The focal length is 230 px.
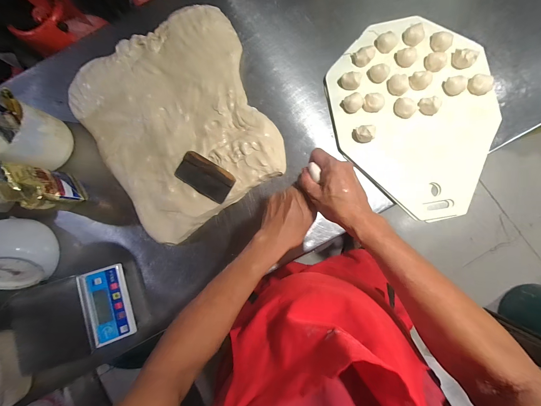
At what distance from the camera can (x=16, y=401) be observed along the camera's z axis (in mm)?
589

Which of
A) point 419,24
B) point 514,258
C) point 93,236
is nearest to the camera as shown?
point 419,24

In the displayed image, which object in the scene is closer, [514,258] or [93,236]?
[93,236]

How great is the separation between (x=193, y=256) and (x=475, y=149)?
0.772 metres

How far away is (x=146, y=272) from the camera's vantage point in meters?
0.623

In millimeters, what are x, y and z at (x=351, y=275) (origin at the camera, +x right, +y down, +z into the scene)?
(218, 193, 627)

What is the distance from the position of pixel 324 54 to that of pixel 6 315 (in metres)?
1.085

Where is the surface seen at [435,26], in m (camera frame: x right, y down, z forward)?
(0.427, -0.456, 0.608)

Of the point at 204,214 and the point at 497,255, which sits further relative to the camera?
the point at 497,255

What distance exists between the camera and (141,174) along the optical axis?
23.99 inches

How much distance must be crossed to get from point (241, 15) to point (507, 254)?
5.675 feet

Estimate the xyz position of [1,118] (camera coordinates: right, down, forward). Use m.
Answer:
(-0.639, -0.200, 0.557)

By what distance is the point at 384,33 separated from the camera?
604 millimetres

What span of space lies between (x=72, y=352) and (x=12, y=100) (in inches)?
26.37

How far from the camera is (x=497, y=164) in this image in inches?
53.88

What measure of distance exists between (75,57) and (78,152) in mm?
326

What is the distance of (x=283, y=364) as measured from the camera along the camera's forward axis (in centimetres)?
26.3

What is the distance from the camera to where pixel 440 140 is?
60.2cm

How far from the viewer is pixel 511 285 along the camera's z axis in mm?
1265

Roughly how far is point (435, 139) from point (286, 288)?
1.782ft

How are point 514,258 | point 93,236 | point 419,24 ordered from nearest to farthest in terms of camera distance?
point 419,24, point 93,236, point 514,258

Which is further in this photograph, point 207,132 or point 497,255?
point 497,255

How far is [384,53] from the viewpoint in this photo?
0.621 metres
